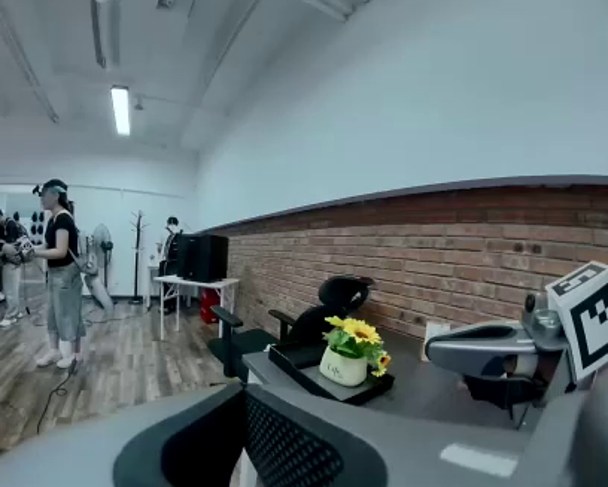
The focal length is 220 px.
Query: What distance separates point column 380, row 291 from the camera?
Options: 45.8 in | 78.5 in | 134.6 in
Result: 45.8 in
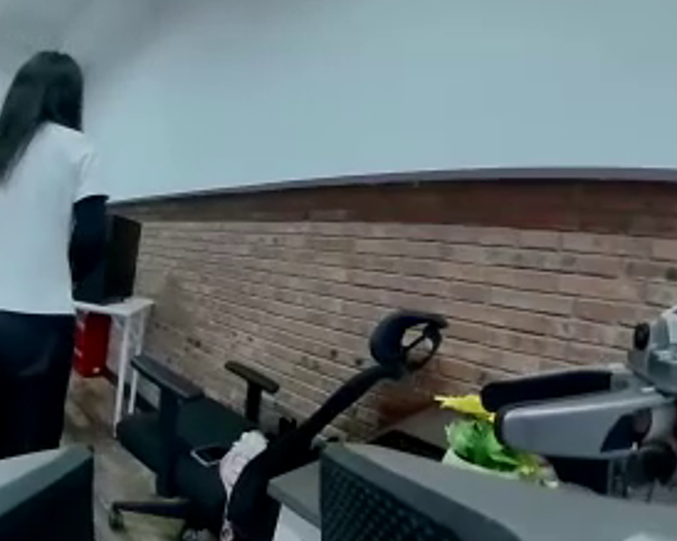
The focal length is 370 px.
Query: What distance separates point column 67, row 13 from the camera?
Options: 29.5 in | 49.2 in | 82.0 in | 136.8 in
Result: 82.0 in
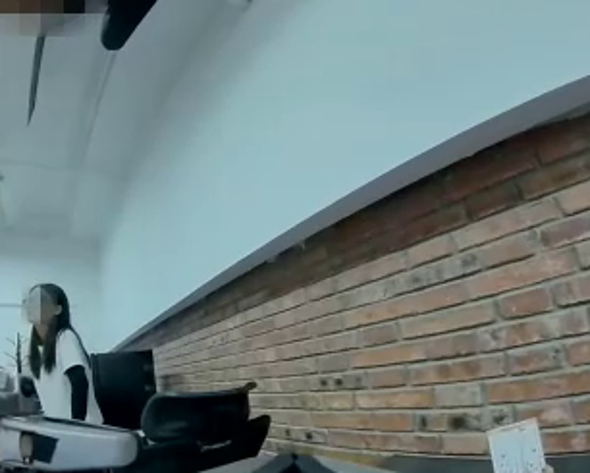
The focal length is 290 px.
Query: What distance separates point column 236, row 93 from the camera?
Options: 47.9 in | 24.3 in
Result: 47.9 in
